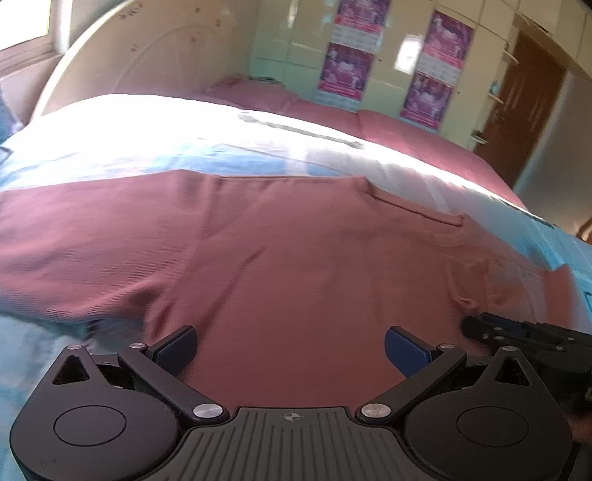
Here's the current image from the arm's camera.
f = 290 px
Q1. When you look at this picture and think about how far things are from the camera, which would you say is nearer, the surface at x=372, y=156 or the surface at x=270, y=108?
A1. Pretty sure it's the surface at x=372, y=156.

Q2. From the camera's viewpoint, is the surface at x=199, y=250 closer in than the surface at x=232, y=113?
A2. yes

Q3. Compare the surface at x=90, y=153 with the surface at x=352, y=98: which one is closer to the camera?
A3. Pretty sure it's the surface at x=90, y=153.

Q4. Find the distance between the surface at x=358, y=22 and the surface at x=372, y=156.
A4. Straight line: 227.1 centimetres.

